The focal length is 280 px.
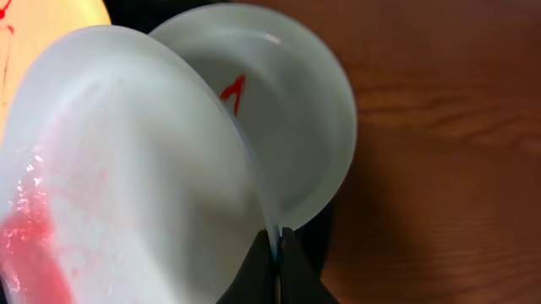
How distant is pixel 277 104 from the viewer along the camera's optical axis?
0.228 m

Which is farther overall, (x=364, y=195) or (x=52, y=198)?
(x=364, y=195)

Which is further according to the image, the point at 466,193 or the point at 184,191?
the point at 466,193

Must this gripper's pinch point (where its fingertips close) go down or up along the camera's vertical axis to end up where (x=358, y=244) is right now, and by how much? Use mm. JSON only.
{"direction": "down", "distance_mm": 50}

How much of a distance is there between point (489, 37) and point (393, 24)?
0.144m

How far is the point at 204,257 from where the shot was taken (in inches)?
5.30

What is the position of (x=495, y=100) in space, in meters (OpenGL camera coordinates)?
(0.273, 0.061, -0.326)

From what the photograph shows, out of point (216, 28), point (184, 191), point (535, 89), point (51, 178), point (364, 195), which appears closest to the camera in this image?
point (184, 191)

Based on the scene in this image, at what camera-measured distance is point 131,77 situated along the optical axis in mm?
145

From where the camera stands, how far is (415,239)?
262 millimetres

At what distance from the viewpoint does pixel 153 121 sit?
14.5 cm

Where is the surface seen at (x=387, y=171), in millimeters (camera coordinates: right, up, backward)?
(118, -21, -269)

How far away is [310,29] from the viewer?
0.918ft

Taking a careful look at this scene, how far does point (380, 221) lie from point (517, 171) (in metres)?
0.194

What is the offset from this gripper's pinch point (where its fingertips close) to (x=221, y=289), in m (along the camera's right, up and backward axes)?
(-0.022, -0.030, -0.032)

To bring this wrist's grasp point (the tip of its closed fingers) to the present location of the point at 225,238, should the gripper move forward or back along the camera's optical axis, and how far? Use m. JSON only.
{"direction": "forward", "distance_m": 0.034}

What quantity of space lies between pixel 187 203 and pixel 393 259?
20.6 centimetres

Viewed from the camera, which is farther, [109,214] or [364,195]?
[364,195]

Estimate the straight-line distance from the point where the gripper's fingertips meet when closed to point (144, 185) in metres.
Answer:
0.090

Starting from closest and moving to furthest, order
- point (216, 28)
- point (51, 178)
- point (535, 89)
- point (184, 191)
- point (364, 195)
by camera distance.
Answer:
point (184, 191), point (51, 178), point (216, 28), point (364, 195), point (535, 89)

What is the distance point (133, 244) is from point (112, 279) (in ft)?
0.085

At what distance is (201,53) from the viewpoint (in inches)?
8.71

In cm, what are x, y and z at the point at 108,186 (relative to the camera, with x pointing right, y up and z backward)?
(-9.3, -2.1, -16.0)

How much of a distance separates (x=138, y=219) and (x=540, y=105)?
46.6cm

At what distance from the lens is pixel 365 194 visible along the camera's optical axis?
0.258 metres

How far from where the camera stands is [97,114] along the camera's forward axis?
6.16 inches

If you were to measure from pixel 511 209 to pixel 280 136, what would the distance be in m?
0.278
